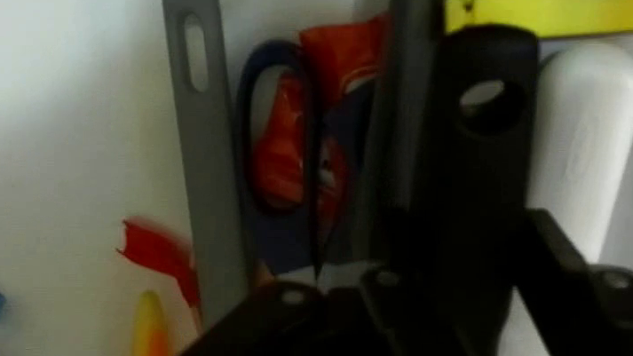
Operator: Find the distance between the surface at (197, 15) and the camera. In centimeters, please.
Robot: Its depth is about 22.0 cm.
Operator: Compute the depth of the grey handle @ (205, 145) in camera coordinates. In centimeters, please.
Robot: Close to 22.9 cm.
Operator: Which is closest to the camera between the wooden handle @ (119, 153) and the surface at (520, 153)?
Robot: I don't see the wooden handle anywhere in the frame.
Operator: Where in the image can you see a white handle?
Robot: (587, 127)
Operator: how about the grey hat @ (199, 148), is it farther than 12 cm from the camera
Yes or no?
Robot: I can't answer that: there isn't a grey hat in the photo.
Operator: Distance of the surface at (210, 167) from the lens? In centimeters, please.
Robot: 23.0 cm, roughly.
